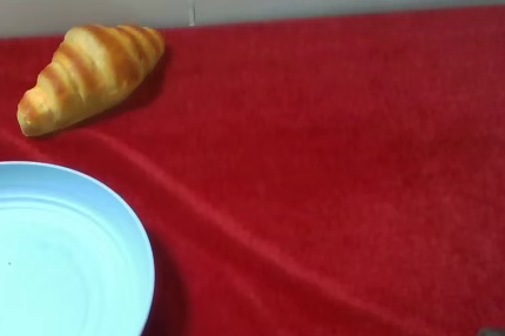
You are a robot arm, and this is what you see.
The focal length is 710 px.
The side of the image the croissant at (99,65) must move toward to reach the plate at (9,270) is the left.
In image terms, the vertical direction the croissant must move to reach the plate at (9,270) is down.
